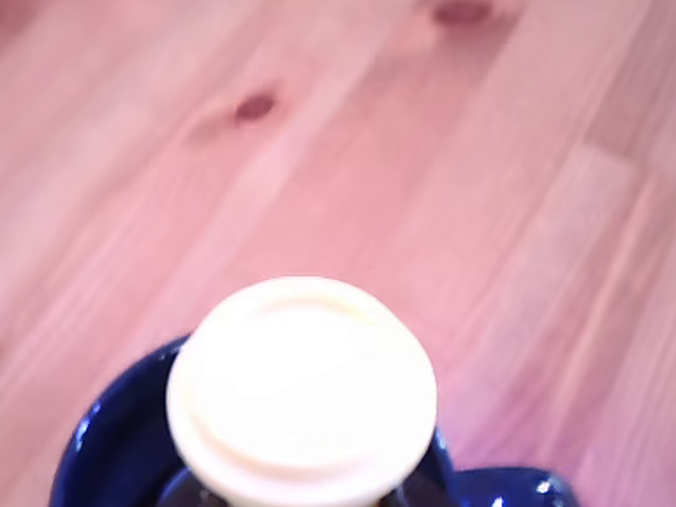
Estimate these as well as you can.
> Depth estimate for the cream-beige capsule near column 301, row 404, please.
102mm
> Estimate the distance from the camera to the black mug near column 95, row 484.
165mm
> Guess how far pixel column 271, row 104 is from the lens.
337mm
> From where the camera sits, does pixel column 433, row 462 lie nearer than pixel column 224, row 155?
Yes
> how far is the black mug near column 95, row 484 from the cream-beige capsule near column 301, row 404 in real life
84mm
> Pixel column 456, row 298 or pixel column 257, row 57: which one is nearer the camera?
Pixel column 456, row 298
